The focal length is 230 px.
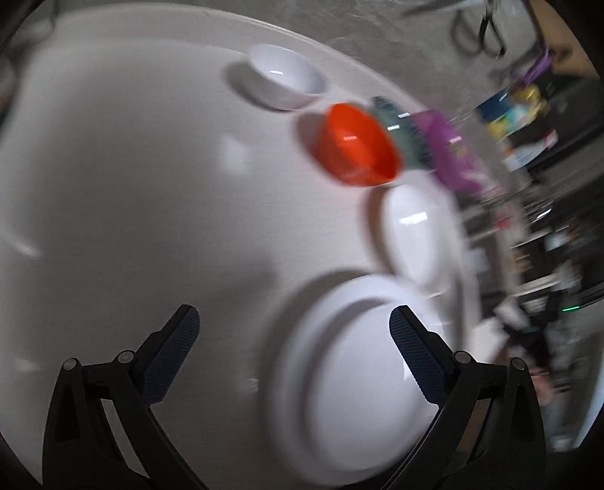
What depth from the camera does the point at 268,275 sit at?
0.519 feet

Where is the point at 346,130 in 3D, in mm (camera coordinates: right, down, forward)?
(63, -143, 264)

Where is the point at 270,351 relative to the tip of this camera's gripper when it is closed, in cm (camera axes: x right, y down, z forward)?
(-1.7, 3.6, 1.1)

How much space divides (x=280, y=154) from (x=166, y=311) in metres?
0.158

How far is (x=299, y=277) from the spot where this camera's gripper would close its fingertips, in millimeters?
41

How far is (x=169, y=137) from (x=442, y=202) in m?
0.449

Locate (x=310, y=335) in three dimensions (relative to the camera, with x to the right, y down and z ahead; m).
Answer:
(0.010, 0.064, 0.154)

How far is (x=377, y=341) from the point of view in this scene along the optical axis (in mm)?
181

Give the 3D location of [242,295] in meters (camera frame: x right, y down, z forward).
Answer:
(-0.035, 0.033, 0.144)

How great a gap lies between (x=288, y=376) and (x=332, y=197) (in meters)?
0.159

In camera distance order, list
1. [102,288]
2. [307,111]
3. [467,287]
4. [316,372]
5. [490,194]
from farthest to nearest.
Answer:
[490,194]
[467,287]
[307,111]
[316,372]
[102,288]

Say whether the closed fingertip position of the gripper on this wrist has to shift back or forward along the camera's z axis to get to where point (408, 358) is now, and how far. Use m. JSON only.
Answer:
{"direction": "back", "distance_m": 0.052}

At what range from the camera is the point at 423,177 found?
14.40 inches

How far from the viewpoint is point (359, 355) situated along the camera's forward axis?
0.168 m

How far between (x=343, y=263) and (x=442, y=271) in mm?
207

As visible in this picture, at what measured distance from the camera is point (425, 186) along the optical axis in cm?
35.5

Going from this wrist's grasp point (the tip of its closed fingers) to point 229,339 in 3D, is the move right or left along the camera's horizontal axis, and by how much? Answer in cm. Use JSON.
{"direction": "left", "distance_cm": 4.1}

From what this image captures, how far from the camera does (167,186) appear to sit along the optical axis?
13.8cm

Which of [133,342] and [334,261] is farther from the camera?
[334,261]

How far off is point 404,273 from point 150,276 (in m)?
0.242

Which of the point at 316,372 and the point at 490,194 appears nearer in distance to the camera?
the point at 316,372

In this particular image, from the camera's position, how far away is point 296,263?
172 millimetres

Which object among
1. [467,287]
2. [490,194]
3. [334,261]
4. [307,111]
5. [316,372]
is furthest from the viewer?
[490,194]

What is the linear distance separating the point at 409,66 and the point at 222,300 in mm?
454

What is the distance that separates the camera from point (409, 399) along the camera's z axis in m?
0.180

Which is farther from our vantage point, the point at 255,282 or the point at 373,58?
the point at 373,58

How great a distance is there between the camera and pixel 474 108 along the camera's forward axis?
0.350 metres
